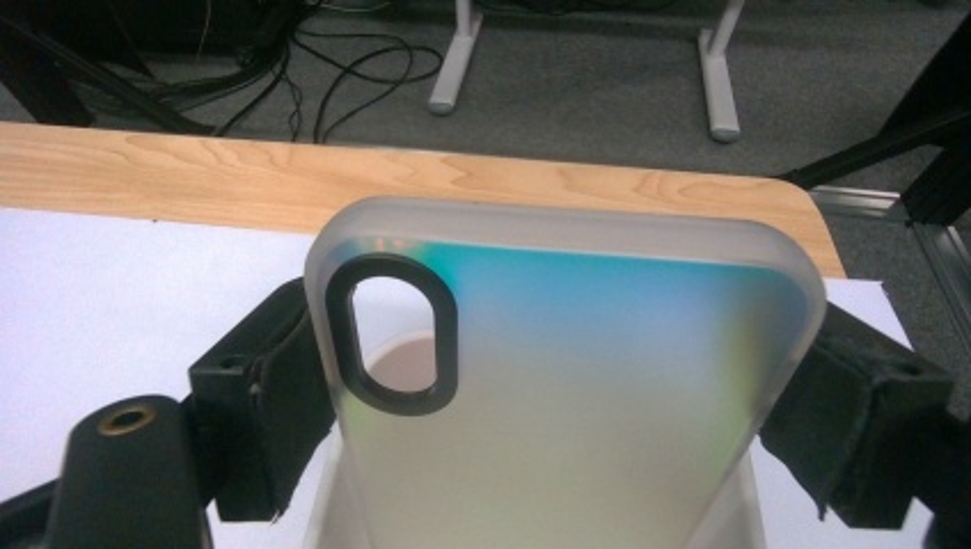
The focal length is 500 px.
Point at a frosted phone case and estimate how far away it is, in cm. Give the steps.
Pixel: (596, 378)
Edges: (326, 372), (793, 372)
Size in the image = 793 - 326 = 467 px
True size ~ 6.6 cm
Depth = focal length * true size / size in the image = 500 * 6.6 / 467 = 7.1 cm
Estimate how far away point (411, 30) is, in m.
1.609
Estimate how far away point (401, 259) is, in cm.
6.2
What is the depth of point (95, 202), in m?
0.324
